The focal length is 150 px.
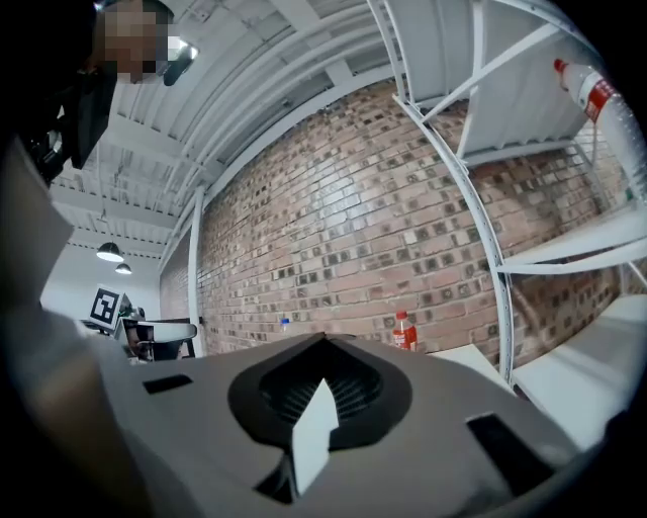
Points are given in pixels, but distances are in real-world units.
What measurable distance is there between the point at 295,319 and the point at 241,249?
2.352ft

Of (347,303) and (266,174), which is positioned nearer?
(347,303)

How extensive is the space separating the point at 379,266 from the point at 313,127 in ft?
3.458

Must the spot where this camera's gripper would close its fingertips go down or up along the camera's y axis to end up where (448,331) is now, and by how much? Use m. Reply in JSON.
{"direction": "down", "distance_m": 0.225}

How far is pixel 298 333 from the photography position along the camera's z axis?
0.742 metres

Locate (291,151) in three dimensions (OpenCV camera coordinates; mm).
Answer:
(-236, -763, 976)

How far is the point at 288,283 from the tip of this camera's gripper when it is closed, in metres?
0.741

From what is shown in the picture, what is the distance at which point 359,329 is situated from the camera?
0.599 m

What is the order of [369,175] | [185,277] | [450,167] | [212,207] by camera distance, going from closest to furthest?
[450,167], [369,175], [212,207], [185,277]

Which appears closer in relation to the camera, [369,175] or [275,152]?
[369,175]

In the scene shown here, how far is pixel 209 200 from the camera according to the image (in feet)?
5.485

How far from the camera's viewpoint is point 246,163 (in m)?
1.302

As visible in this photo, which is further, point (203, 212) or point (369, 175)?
point (203, 212)

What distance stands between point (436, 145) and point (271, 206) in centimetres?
98.7

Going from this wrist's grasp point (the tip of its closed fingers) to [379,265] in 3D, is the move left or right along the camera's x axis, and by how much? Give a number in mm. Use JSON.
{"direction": "right", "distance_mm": 233}

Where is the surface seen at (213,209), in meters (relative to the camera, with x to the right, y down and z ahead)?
(-1.326, -0.549, 1.563)

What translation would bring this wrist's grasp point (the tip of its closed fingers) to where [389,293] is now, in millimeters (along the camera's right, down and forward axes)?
(265, 98, 455)

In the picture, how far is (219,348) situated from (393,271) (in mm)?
1632

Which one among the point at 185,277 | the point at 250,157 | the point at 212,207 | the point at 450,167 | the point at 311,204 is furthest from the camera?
the point at 185,277

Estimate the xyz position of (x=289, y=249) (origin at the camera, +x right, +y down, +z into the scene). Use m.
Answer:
(-0.193, -0.035, 0.846)

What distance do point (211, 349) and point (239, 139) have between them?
250.0cm

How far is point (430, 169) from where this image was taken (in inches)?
20.77

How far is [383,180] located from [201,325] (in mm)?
2200

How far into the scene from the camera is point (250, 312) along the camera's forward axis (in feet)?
3.141

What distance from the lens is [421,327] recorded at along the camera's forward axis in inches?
19.11

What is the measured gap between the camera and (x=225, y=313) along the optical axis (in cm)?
113.2

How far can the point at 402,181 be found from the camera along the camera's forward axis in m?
0.585
